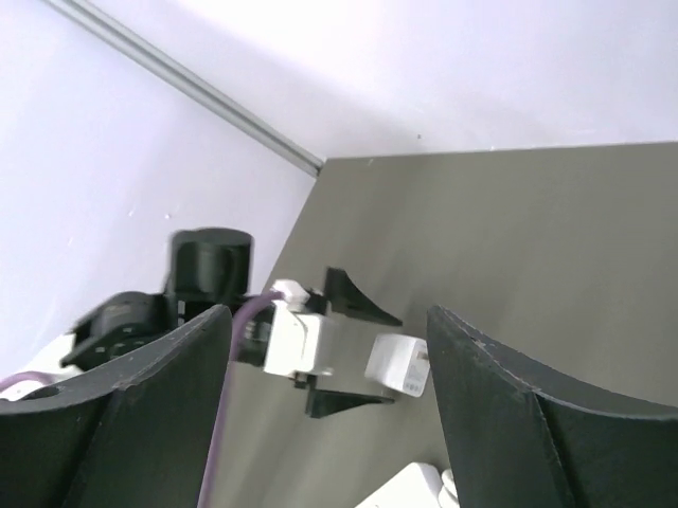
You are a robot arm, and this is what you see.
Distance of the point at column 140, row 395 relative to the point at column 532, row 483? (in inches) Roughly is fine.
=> 3 in.
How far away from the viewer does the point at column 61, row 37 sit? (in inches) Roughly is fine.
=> 24 in.
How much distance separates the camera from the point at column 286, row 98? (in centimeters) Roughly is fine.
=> 61 cm.
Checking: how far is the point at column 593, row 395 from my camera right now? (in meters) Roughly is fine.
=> 0.07 m.
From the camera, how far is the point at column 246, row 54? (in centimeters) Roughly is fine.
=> 53 cm.
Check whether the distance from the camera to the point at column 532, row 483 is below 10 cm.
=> Yes.
